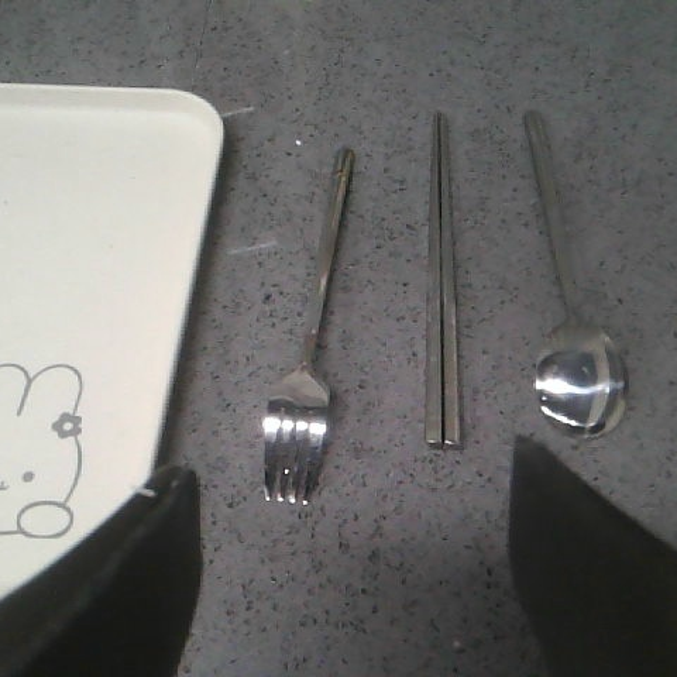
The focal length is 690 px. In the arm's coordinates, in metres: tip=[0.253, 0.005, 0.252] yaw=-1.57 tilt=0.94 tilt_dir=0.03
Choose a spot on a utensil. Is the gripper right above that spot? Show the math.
Utensil: pixel (442, 363)
Where the gripper would land: (381, 651)
Error right in the image ≈ 0.029 m
Error up in the image ≈ 0.108 m
Image right, in the arm's axes = (cos(yaw), sin(yaw)) = (cos(-1.57), sin(-1.57)) = (0.001, -1.000)
Image up, in the arm's axes = (-sin(yaw), cos(yaw)) = (1.000, 0.001)
Move = error right × image right + error up × image up = 0.029 × (0.001, -1.000) + 0.108 × (1.000, 0.001) = (0.108, -0.029) m
Target = tip + move = (0.253, 0.005) + (0.108, -0.029) = (0.361, -0.024) m
Distance to move = √(0.108² + (-0.029)²) = 0.112 m
Lined up (within 0.02 m)? 0.112 ≥ 0.02, so no
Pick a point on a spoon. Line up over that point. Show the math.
Spoon: pixel (580, 373)
Where the gripper would land: (381, 651)
Error right in the image ≈ 0.086 m
Error up in the image ≈ 0.103 m
Image right, in the arm's axes = (cos(yaw), sin(yaw)) = (cos(-1.57), sin(-1.57)) = (0.001, -1.000)
Image up, in the arm's axes = (-sin(yaw), cos(yaw)) = (1.000, 0.001)
Move = error right × image right + error up × image up = 0.086 × (0.001, -1.000) + 0.103 × (1.000, 0.001) = (0.103, -0.086) m
Target = tip + move = (0.253, 0.005) + (0.103, -0.086) = (0.356, -0.081) m
Distance to move = √(0.103² + (-0.086)²) = 0.134 m
Already lined up (within 0.02 m)? 0.134 ≥ 0.02, so no
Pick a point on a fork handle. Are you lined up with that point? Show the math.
Fork handle: pixel (344, 158)
Where the gripper would land: (381, 651)
Error right in the image ≈ -0.011 m
Error up in the image ≈ 0.229 m
Image right, in the arm's axes = (cos(yaw), sin(yaw)) = (cos(-1.57), sin(-1.57)) = (0.001, -1.000)
Image up, in the arm's axes = (-sin(yaw), cos(yaw)) = (1.000, 0.001)
Move = error right × image right + error up × image up = -0.011 × (0.001, -1.000) + 0.229 × (1.000, 0.001) = (0.229, 0.011) m
Target = tip + move = (0.253, 0.005) + (0.229, 0.011) = (0.482, 0.016) m
Distance to move = √(0.229² + 0.011²) = 0.229 m
Lined up (within 0.02 m)? 0.229 ≥ 0.02, so no
